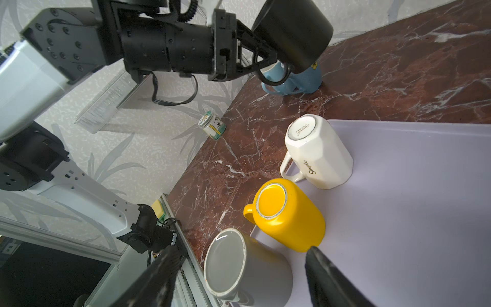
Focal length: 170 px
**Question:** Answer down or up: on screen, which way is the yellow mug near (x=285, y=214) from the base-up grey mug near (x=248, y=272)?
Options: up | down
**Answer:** up

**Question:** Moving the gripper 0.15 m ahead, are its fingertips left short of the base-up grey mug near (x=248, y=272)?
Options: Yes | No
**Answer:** No

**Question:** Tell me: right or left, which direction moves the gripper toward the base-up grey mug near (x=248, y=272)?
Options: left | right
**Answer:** right

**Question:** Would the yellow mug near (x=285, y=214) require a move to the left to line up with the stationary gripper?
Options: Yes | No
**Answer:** Yes

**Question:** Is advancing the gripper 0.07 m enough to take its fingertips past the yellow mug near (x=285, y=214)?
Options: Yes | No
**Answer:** No

